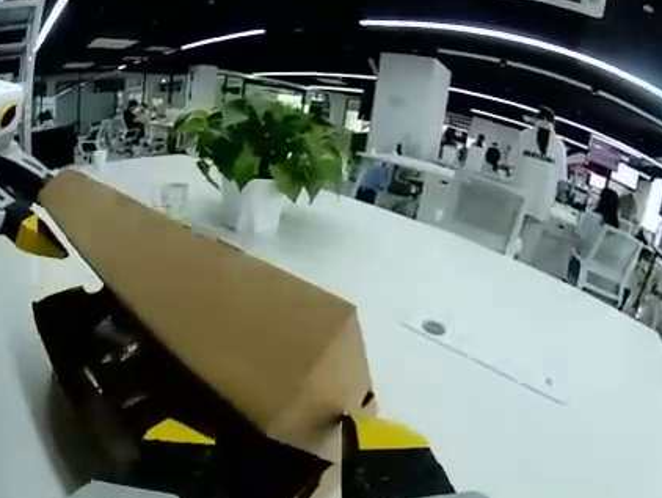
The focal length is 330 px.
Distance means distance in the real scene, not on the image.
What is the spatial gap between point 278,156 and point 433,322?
1.386 feet

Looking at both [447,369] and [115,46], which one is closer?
[447,369]

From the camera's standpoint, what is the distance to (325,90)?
18.797ft

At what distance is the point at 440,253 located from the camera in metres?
0.823

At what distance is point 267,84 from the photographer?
19.006 feet

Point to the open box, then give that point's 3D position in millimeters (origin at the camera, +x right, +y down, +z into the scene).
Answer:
[102,360], at (-187, 93, 216)

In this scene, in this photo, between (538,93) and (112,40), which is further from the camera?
(538,93)

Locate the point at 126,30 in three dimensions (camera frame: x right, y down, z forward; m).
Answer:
(-3.282, -3.817, 3.926)

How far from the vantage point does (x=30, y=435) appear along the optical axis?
168 mm

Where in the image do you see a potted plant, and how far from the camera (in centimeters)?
(267, 153), 62.5 centimeters

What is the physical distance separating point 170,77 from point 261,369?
289.05 inches

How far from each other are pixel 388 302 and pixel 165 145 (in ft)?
19.850

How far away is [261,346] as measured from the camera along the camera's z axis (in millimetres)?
88

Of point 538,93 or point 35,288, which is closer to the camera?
point 35,288

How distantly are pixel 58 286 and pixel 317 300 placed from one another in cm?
50.6

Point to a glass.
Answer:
(173, 198)

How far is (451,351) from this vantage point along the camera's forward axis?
443 millimetres

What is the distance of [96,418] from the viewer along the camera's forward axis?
0.165 meters

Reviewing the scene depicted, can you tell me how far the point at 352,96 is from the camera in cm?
570.9

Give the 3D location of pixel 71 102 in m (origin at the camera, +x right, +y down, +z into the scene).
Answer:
(-4.951, -3.005, 4.564)
